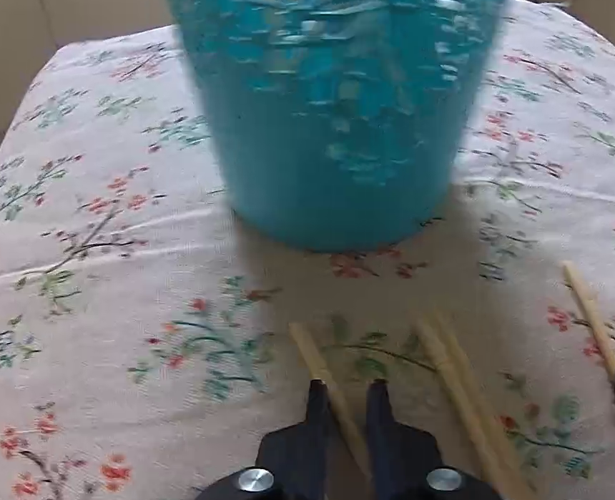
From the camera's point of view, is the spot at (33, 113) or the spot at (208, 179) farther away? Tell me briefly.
The spot at (33, 113) is deeper.
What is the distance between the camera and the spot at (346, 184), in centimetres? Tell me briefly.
Somewhere near 13.8 centimeters.
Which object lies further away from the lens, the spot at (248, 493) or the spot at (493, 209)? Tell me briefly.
The spot at (493, 209) is deeper.
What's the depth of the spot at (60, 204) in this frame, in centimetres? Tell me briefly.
It's roughly 19.4 centimeters from the lens.
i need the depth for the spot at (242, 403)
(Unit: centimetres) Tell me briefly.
Roughly 12.9 centimeters.
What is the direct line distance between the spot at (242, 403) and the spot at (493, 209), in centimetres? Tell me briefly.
Close to 12.9 centimeters.
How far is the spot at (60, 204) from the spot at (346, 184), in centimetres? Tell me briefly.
I'd say 14.6 centimeters.
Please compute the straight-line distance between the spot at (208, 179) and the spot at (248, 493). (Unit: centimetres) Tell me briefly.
Around 15.2 centimeters.
